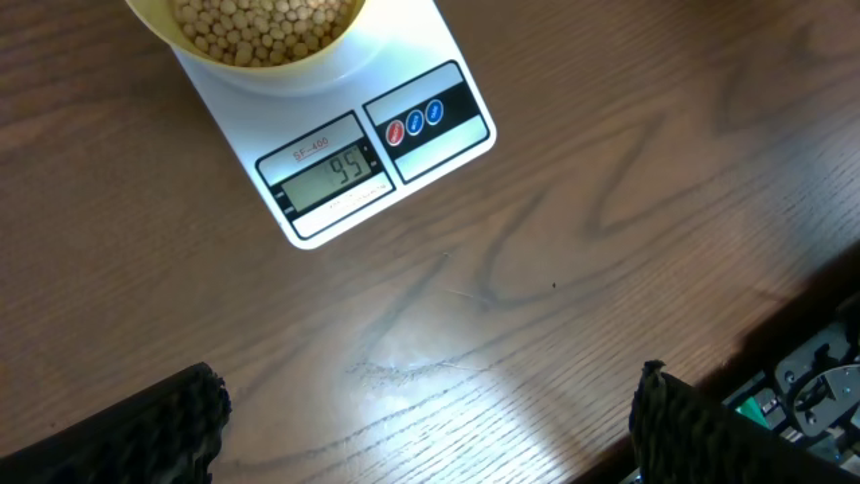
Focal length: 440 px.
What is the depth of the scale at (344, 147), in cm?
27.2
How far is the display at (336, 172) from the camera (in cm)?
27.2
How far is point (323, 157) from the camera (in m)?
0.265
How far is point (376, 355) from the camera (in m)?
0.295
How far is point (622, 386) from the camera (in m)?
0.332
